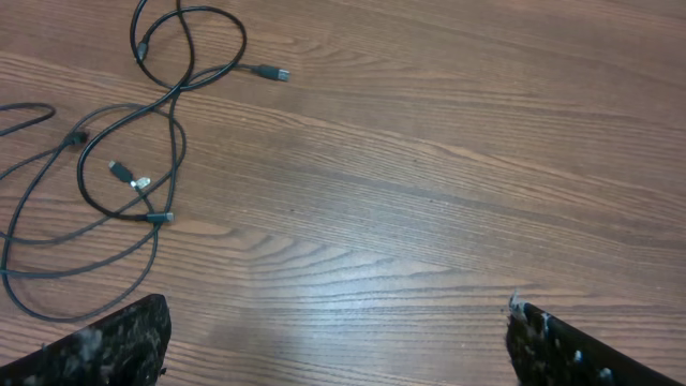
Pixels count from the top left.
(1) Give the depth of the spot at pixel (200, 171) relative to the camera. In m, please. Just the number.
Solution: 0.402
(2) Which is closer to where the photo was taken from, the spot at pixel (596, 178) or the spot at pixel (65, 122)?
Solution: spot at pixel (65, 122)
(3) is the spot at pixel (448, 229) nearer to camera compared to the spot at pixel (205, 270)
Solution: nope
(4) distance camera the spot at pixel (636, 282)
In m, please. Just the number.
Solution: 0.431
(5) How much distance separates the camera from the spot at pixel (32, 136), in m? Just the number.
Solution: 0.388
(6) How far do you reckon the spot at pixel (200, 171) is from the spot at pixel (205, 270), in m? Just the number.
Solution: 0.115
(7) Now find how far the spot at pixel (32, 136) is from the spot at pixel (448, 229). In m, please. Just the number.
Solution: 0.489
